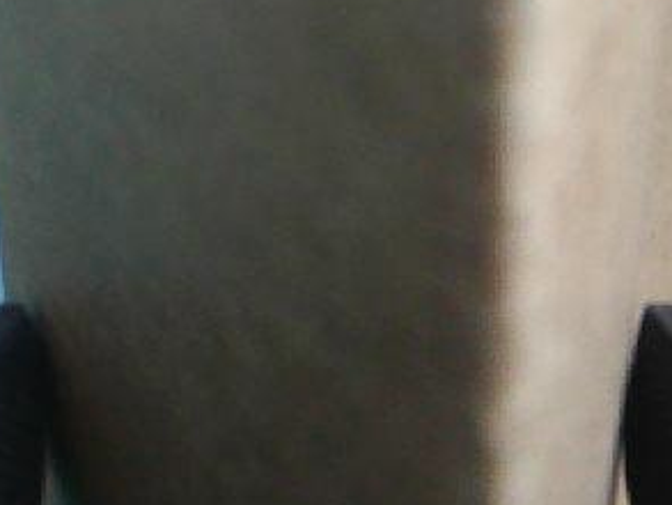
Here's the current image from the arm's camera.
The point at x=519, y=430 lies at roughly 7.7 cm from the camera.
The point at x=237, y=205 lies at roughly 8.2 cm from the camera.
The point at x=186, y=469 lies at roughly 10.2 cm from the camera.
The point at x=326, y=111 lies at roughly 7.2 cm from the camera.
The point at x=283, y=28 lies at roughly 7.2 cm from the camera.
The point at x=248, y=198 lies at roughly 8.1 cm from the camera.
